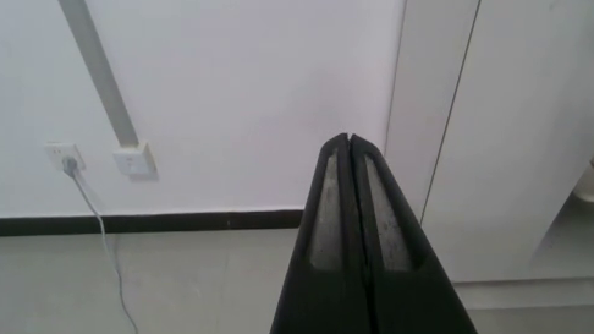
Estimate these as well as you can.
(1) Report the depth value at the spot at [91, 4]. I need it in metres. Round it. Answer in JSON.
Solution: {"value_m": 0.62}
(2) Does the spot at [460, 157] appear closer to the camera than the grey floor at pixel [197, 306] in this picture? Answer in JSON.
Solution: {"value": true}
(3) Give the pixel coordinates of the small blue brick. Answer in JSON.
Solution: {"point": null}
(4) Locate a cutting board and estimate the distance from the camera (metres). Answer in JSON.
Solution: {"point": null, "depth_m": null}
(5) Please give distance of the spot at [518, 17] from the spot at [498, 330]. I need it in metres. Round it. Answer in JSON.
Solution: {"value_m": 0.67}
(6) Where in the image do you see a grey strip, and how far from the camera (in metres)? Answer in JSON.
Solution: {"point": [88, 50], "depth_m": 0.65}
